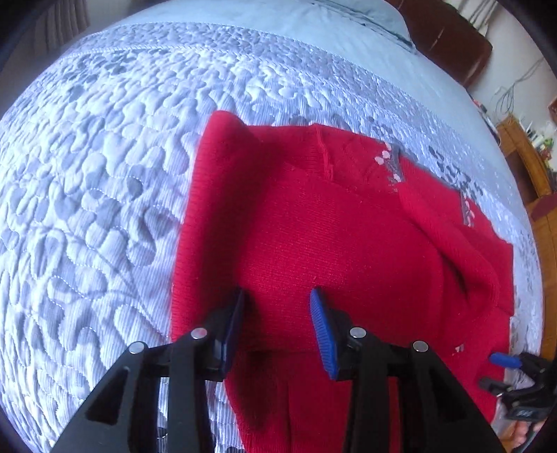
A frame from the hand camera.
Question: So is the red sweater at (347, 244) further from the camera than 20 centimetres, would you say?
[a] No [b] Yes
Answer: a

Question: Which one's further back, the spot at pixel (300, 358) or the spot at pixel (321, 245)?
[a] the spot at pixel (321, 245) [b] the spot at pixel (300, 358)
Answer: a

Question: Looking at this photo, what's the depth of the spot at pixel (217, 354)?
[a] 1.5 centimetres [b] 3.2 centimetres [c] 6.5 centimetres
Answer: c

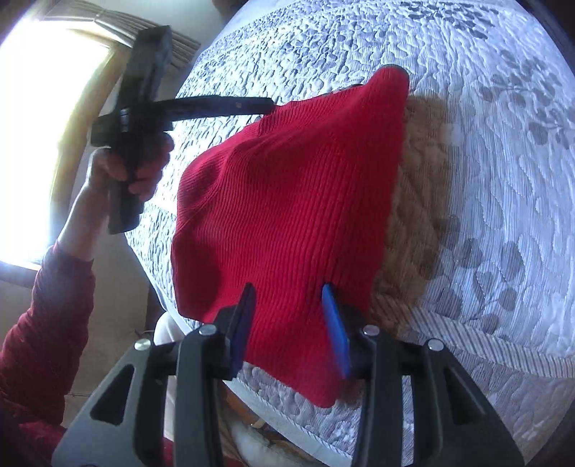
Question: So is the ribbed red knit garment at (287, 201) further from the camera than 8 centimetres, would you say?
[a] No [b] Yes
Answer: b

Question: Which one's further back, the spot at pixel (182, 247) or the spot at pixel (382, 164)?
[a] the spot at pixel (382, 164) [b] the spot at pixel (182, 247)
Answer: b

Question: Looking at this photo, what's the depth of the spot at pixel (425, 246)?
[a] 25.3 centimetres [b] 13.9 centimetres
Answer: b

